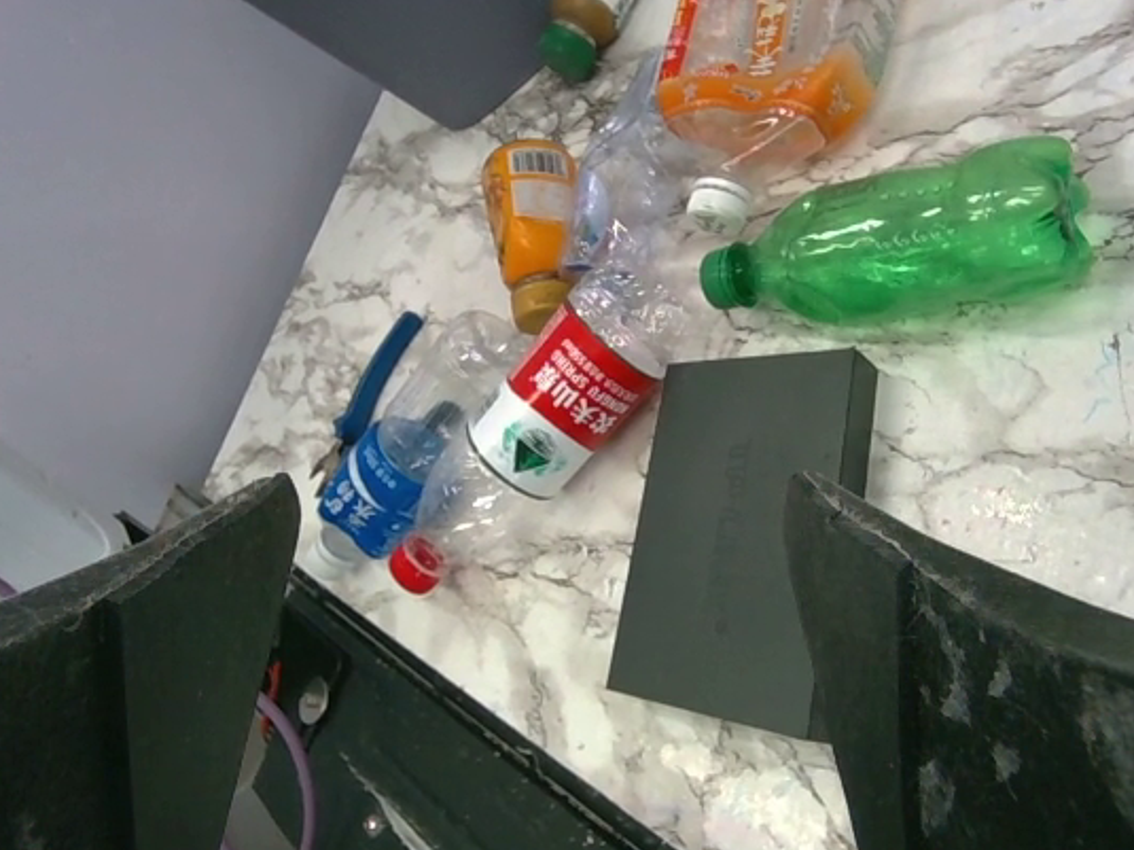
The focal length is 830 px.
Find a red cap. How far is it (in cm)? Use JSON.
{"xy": [418, 567], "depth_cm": 47.0}
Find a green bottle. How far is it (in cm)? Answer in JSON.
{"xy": [908, 240], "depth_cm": 32.4}
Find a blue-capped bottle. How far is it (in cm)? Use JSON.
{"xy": [371, 499], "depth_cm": 50.4}
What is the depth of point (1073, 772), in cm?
6.2
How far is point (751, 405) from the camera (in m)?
0.376
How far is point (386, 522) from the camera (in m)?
0.512
